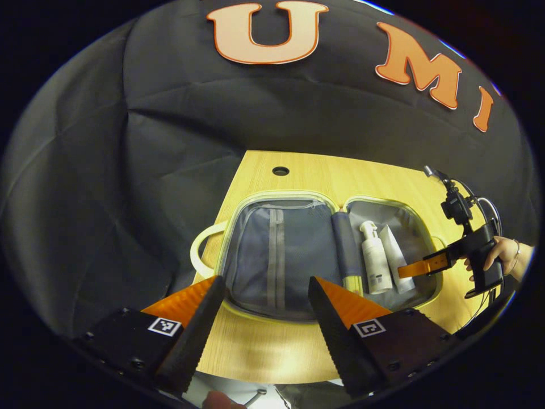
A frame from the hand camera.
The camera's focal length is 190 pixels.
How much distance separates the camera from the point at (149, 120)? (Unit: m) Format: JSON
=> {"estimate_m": 0.464}
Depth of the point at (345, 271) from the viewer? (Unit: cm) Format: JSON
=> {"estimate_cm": 27.9}
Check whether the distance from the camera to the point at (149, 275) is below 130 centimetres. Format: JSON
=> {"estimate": true}
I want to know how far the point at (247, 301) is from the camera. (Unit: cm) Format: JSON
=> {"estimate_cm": 26.2}
